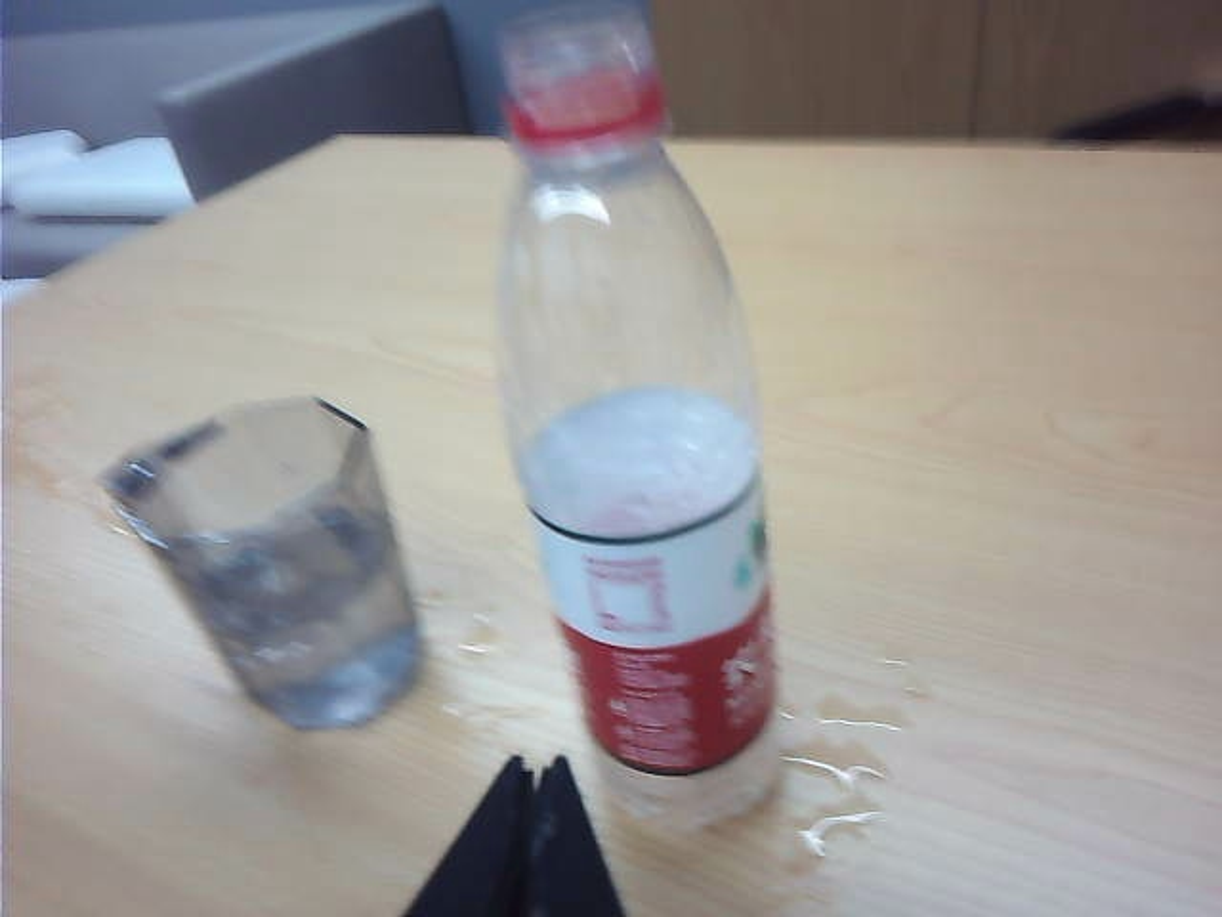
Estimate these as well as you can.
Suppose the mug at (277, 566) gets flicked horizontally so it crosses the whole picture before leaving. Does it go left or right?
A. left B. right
B.
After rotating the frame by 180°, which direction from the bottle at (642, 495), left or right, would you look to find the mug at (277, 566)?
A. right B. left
A.
